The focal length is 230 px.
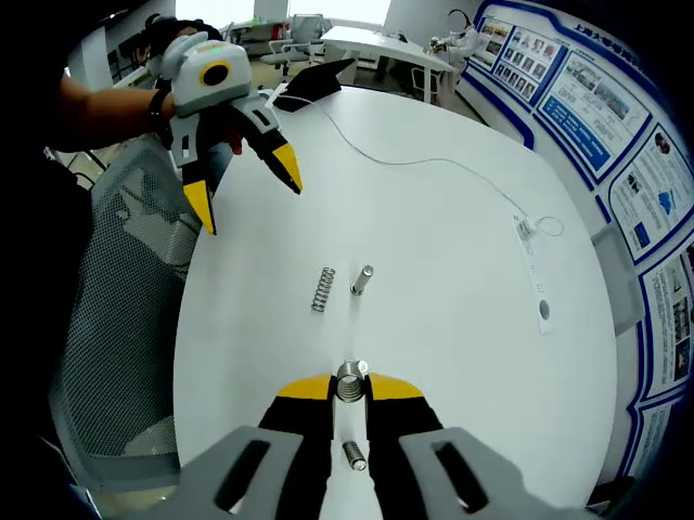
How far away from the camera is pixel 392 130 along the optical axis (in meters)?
0.454

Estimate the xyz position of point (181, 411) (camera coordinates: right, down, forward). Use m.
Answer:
(-0.201, 0.169, 0.175)

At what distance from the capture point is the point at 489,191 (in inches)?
16.75

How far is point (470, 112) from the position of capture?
2.432 meters

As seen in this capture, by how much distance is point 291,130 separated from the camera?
1.316 feet

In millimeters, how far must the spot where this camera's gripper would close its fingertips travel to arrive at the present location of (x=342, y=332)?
130

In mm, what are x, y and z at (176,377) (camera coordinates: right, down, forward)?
(-210, 131, 192)

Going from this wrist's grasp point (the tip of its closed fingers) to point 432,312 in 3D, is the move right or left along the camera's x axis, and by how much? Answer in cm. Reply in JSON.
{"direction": "right", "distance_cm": 10.2}

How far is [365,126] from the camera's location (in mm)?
445

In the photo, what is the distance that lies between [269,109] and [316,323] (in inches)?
9.31

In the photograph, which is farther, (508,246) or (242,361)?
(508,246)

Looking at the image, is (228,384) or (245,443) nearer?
(245,443)

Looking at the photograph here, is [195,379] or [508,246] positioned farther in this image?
[508,246]

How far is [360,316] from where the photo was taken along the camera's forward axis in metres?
0.265

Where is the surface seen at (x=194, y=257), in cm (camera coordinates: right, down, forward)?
(-21.2, -1.5, 25.9)

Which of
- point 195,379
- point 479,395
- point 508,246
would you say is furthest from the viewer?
point 508,246

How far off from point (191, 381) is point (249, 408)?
3.10 inches

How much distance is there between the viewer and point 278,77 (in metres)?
1.685

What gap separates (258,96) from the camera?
0.561ft

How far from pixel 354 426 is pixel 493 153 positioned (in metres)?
0.744

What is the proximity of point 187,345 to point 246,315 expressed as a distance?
0.294ft

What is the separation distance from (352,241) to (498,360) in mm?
277

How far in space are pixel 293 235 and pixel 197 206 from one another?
15.5cm

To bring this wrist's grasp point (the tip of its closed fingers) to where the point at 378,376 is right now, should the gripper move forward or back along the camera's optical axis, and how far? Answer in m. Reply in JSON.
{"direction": "back", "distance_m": 0.018}

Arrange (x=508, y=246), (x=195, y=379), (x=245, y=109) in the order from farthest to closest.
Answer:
(x=508, y=246) > (x=195, y=379) > (x=245, y=109)

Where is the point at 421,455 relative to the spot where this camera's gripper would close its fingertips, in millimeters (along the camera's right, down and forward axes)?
(15, -12, -82)

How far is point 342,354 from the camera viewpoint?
243 millimetres
